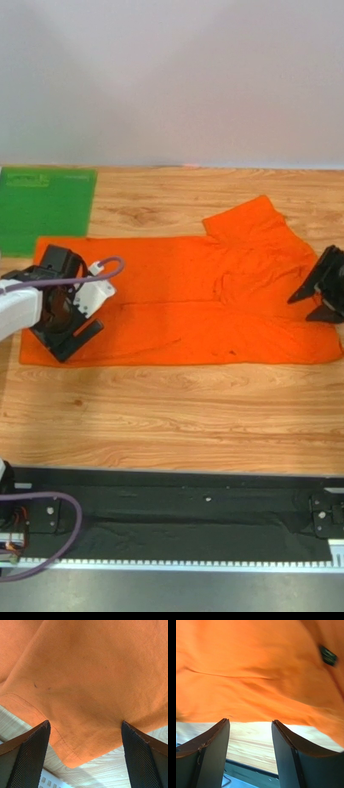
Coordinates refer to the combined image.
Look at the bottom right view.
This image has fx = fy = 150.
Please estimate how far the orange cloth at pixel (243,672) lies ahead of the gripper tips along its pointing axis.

approx. 3.1 in

